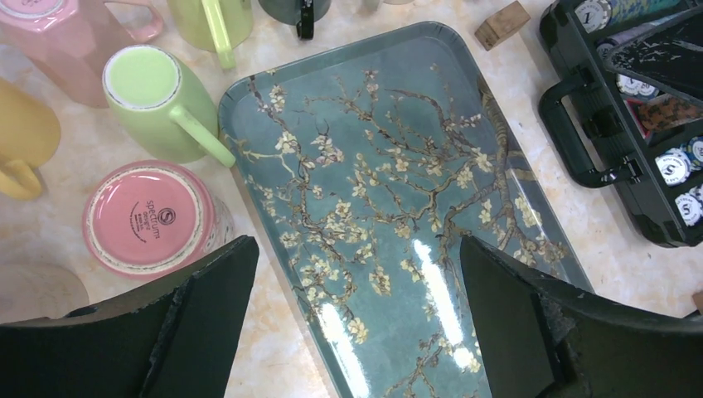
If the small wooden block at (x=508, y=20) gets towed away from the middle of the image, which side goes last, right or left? Left.
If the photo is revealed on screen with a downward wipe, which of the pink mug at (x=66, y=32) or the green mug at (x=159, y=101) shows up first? The pink mug.
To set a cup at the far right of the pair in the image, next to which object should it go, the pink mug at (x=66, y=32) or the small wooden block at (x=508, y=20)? The small wooden block.
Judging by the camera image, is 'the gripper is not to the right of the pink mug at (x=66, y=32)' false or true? False.
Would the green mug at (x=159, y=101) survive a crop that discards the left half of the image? No.
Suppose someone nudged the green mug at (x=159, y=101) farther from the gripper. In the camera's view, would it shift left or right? Left.
